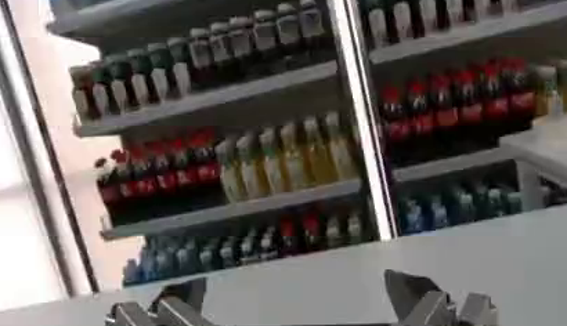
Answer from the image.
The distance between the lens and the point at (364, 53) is 4.0 ft.
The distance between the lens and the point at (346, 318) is 1.5 ft.
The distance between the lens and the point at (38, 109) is 4.7 ft.
